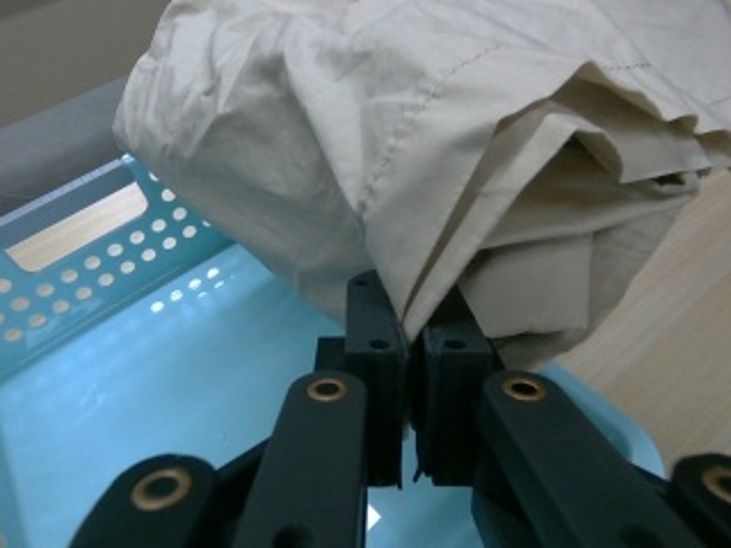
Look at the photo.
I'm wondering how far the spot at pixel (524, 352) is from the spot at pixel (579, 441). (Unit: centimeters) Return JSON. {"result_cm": 7.0}
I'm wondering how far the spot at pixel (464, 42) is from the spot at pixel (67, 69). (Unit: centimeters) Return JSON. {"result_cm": 164.3}
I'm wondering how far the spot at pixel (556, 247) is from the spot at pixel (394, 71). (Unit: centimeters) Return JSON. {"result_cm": 5.0}
